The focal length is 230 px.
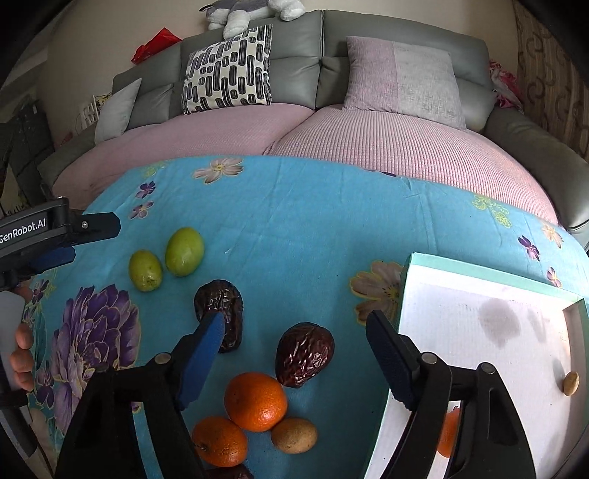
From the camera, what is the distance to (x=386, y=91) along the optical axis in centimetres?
49.4

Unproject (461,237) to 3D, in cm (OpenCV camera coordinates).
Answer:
(19.1, -1.8, 20.4)

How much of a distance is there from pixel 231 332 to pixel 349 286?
10.0cm

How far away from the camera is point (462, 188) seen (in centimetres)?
27.2

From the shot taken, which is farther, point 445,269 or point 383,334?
point 445,269

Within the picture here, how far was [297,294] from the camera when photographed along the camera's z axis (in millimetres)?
181

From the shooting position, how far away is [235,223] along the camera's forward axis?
0.797ft

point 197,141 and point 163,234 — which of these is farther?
point 197,141

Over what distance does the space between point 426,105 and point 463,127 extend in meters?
0.145

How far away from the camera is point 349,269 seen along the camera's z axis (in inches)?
7.63

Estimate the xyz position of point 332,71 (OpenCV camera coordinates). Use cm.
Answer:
(15.1, -69.9, 65.0)

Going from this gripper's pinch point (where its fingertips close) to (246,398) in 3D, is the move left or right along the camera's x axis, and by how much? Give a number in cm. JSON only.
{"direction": "left", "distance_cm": 2.7}

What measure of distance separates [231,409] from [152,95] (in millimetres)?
1453

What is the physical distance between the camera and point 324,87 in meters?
0.699

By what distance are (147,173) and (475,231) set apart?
54.7cm

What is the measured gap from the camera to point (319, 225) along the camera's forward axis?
0.759 ft

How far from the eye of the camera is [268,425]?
0.328 ft

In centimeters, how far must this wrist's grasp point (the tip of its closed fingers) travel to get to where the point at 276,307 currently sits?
4.7

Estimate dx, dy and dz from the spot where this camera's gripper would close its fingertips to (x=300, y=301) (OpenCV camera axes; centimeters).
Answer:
(0.4, 0.1, 4.7)

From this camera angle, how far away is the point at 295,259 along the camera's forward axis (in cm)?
20.5

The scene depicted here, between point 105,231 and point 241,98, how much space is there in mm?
754

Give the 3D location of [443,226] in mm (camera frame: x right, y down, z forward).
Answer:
(172, -31, 218)

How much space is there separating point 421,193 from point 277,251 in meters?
0.208

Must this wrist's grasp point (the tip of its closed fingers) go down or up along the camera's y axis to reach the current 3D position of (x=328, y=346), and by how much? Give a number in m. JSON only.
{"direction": "down", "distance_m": 0.020}

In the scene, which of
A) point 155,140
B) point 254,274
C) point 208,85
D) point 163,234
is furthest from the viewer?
point 208,85

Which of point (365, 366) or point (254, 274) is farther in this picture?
point (254, 274)

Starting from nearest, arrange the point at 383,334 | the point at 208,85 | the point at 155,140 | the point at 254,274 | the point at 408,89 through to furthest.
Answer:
1. the point at 383,334
2. the point at 254,274
3. the point at 408,89
4. the point at 155,140
5. the point at 208,85
